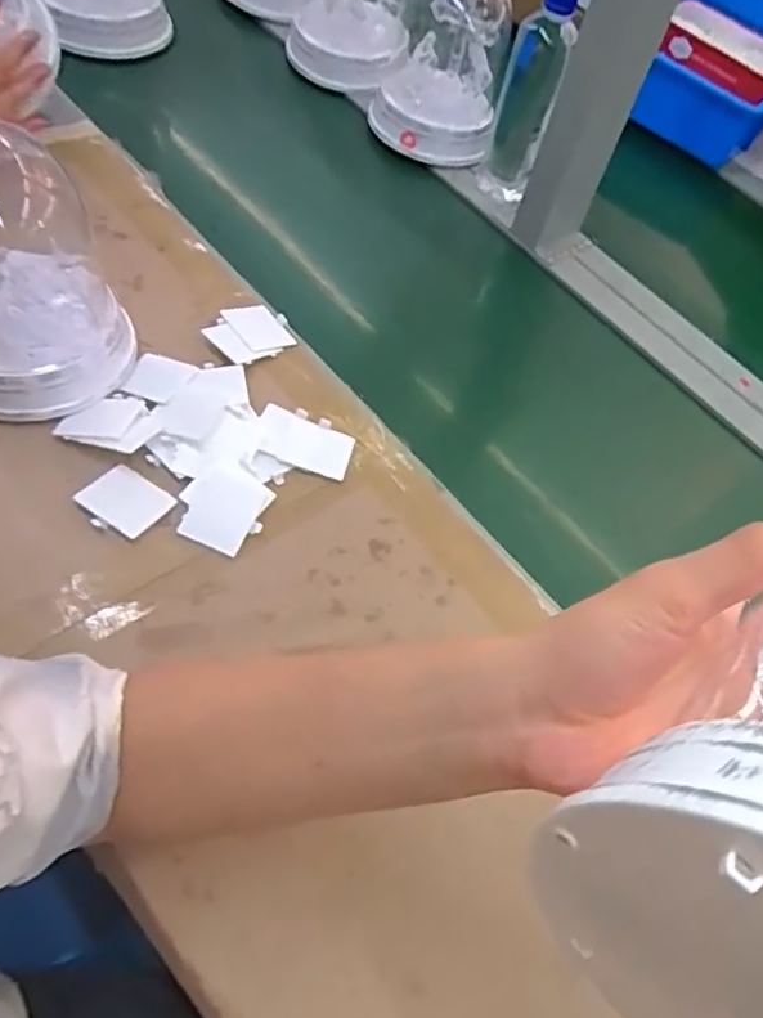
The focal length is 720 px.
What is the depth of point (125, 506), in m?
0.520
